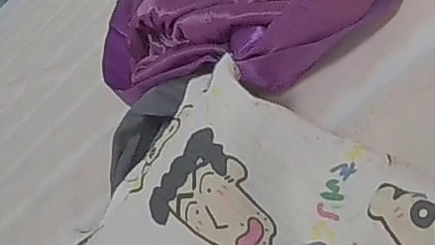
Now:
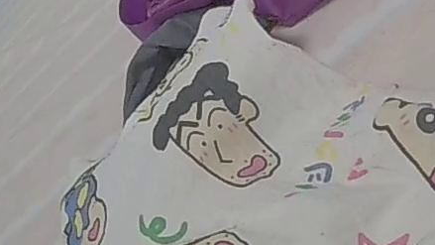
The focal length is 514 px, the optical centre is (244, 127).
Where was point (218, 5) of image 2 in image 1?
[202, 73]
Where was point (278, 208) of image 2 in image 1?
out of view
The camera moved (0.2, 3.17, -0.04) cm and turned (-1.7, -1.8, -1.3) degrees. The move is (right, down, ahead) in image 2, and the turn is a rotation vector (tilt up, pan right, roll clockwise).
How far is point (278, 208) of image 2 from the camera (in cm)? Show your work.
In image 1: out of view, so can't triangulate
Depth ≈ 19.3 cm
